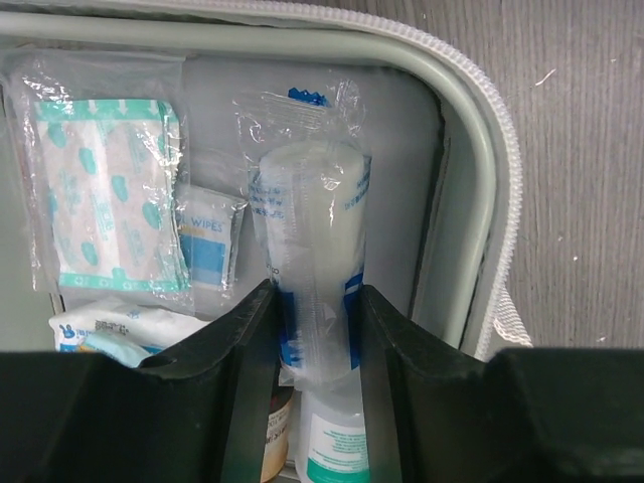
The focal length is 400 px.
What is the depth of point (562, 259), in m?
0.173
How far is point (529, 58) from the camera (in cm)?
14.6
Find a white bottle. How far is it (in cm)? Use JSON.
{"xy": [337, 447], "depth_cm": 17.2}
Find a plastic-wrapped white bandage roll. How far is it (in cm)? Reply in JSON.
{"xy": [310, 211], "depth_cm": 11.1}
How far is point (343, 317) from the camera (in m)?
0.133
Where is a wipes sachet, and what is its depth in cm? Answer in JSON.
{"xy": [206, 236], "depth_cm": 18.4}
